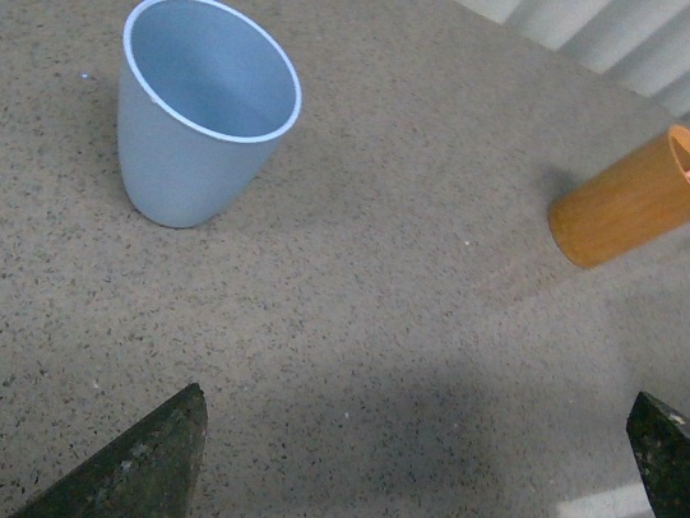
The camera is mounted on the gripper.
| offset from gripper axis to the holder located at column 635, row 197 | Right 22 centimeters and down 6 centimeters |
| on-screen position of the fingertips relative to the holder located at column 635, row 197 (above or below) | Below |
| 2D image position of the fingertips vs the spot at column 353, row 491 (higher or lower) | Higher |
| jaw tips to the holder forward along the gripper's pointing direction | 34 centimeters |
